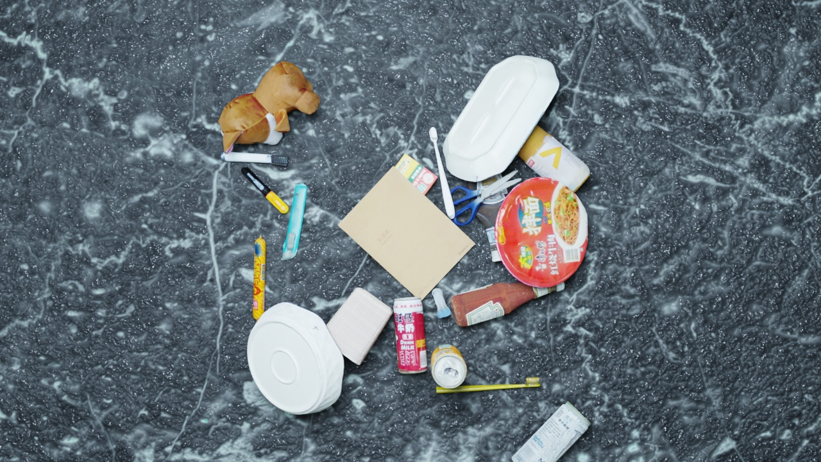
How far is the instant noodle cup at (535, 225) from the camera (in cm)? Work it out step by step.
Endpoints: (541, 177), (541, 288)
Real span ~ 19.8 cm
Span in the image = 288 - 177 = 111 px
Focal length ~ 590 px
Depth = focal length * real span / span in the image = 590 * 19.8 / 111 = 105.2 cm
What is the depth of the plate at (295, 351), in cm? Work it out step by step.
Endpoints: (295, 304), (295, 414)
Real span ~ 19.3 cm
Span in the image = 414 - 304 = 110 px
Depth = focal length * real span / span in the image = 590 * 19.3 / 110 = 103.5 cm
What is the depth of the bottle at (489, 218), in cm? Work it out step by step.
Endpoints: (481, 180), (500, 261)
Real span ~ 15.2 cm
Span in the image = sqrt((500 - 481)**2 + (261 - 180)**2) = 83 px
Depth = focal length * real span / span in the image = 590 * 15.2 / 83 = 108.0 cm
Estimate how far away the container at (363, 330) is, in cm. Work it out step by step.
Endpoints: (379, 299), (342, 354)
Real span ~ 12.0 cm
Span in the image = sqrt((379 - 342)**2 + (354 - 299)**2) = 66 px
Depth = focal length * real span / span in the image = 590 * 12.0 / 66 = 107.3 cm
